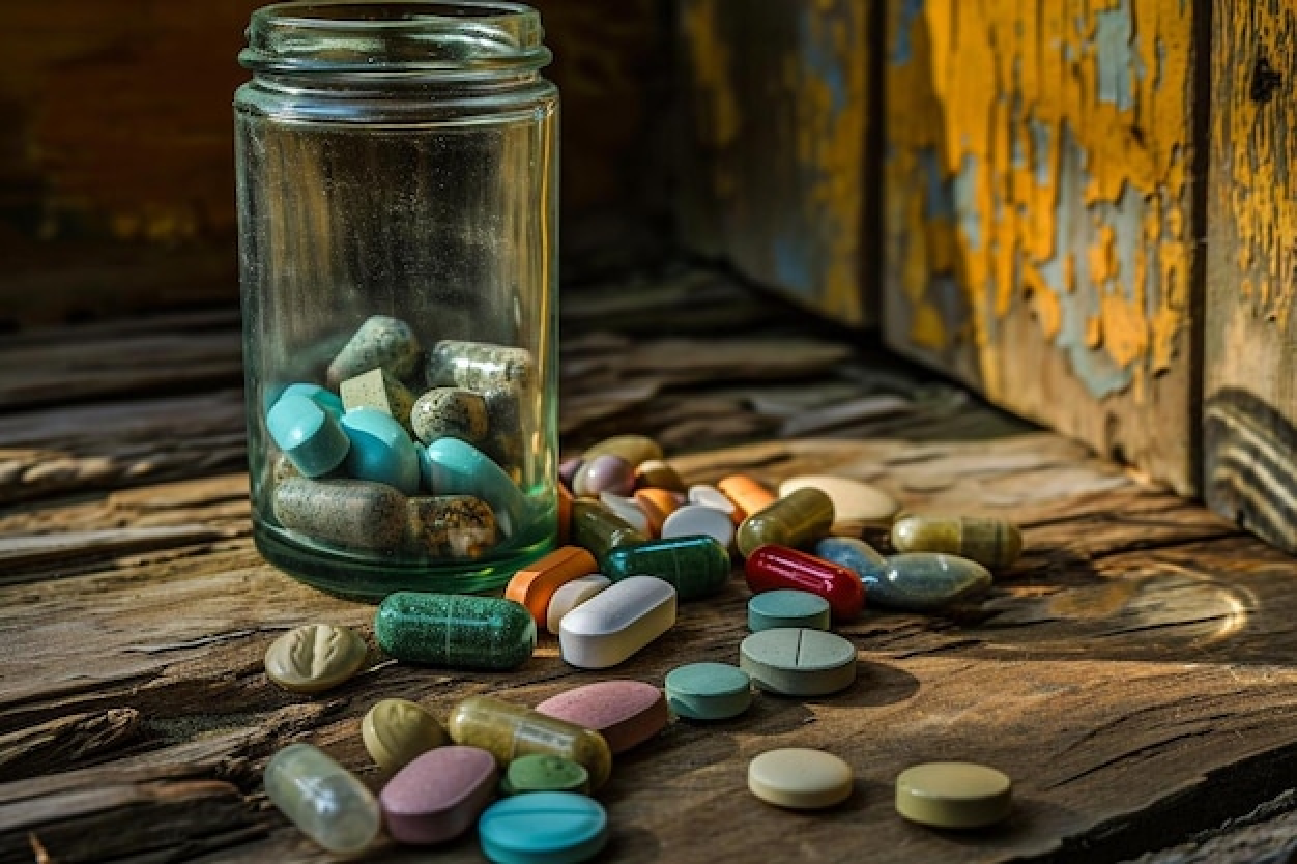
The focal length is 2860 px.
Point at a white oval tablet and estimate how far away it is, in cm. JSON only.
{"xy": [846, 498], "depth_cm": 44.4}
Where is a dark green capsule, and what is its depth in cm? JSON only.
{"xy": [454, 630], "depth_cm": 38.6}
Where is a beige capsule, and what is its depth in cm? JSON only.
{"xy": [960, 537], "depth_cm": 42.3}
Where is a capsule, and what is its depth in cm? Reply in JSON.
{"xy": [527, 734], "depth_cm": 35.6}
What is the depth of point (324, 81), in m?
0.401
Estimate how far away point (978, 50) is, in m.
0.486
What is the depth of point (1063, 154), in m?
0.468
